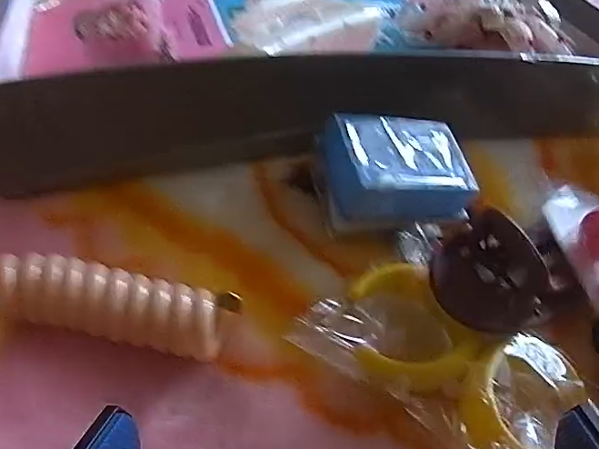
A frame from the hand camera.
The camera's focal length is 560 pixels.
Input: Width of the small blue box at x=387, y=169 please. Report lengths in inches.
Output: about 1.8 inches
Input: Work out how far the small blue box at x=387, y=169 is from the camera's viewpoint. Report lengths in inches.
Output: about 6.1 inches
